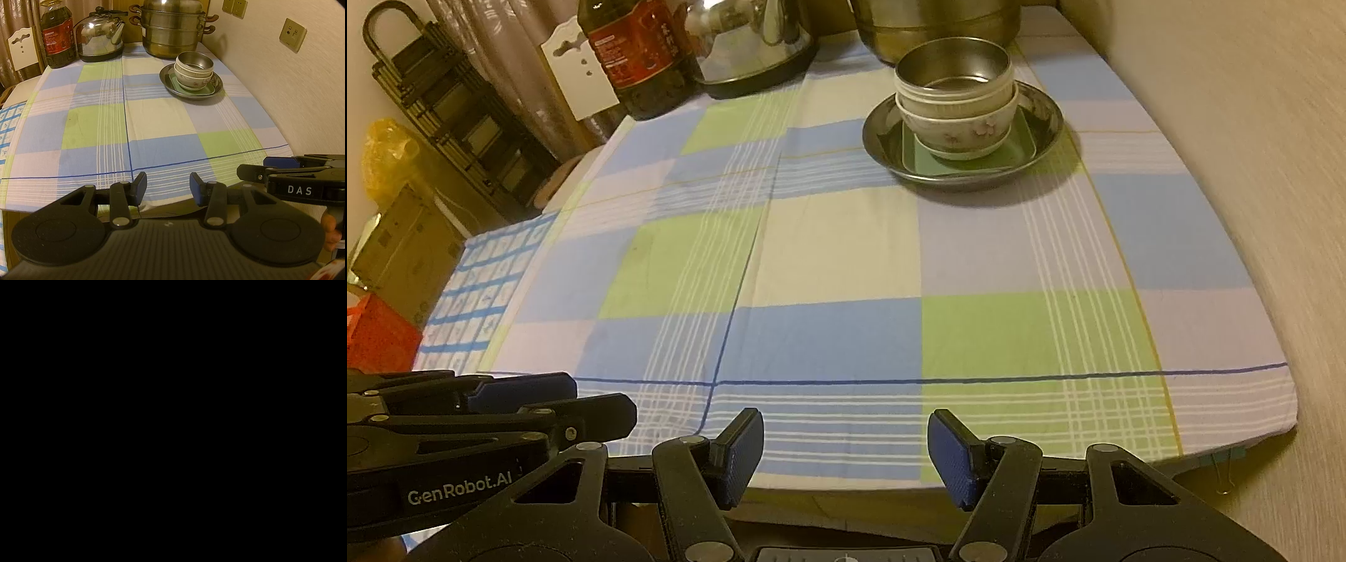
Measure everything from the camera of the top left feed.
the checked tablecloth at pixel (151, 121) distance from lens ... 409 millimeters
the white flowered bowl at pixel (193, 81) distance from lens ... 458 millimeters
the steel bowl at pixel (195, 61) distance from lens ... 492 millimeters
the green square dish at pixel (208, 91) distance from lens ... 502 millimeters
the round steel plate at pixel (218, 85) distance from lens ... 502 millimeters
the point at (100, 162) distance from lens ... 321 millimeters
